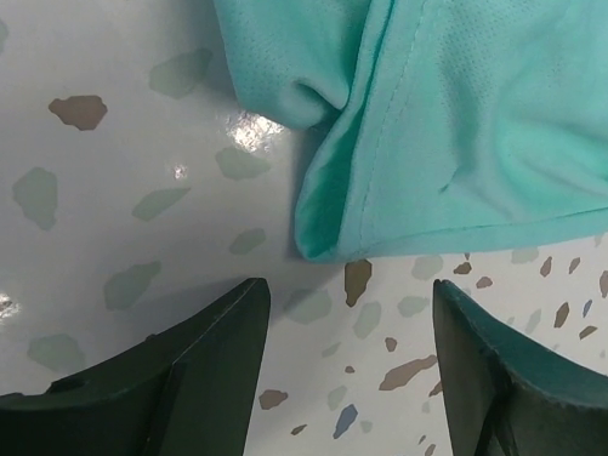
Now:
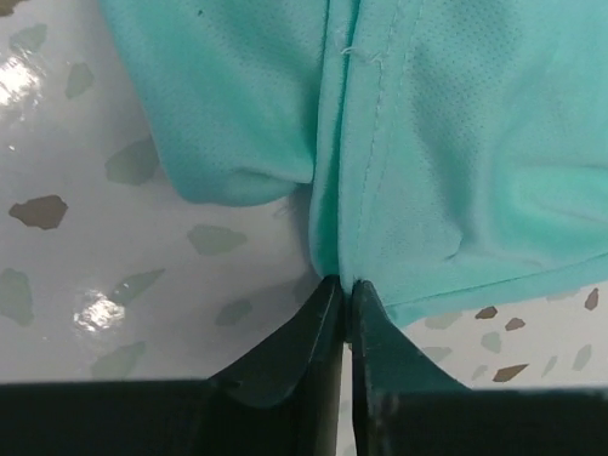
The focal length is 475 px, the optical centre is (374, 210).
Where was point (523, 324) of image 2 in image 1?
[491, 283]
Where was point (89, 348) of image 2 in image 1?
[105, 261]
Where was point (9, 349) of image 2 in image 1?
[25, 254]
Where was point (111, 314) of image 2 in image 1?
[133, 228]
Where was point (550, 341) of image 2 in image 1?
[510, 302]
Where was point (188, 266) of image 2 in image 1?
[213, 187]
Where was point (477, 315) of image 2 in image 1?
[455, 270]
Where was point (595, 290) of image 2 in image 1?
[549, 258]
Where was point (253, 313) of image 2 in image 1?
[265, 244]
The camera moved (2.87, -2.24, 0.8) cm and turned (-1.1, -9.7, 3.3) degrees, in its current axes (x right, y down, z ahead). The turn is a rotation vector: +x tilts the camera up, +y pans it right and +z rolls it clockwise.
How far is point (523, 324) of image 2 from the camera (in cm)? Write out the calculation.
In image 1: (491, 283)
Lens distortion: small
Corrected for the turn = (491, 283) rotated by (1.1, 9.7, -3.3) degrees = (585, 268)
Parallax in x = 585 - 523 = 62 px
Pixels from centre = 585 - 374 = 211 px
Depth = (focal length * move right - pixels from centre * move ahead) / parallax = (475 * 2.87 - 211 * 0.8) / 62 = (1363.25 - 168.8) / 62 = 1194.45 / 62 = 19.3 cm
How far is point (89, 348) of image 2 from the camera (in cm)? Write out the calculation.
In image 1: (105, 261)
Lens distortion: small
Corrected for the turn = (105, 261) rotated by (1.1, 9.7, -3.3) degrees = (206, 260)
Parallax in x = 206 - 89 = 117 px
Pixels from centre = 206 - 374 = -168 px
Depth = (focal length * move right - pixels from centre * move ahead) / parallax = (475 * 2.87 - (-168) * 0.8) / 117 = (1363.25 - (-134.4)) / 117 = 1497.65 / 117 = 12.8 cm
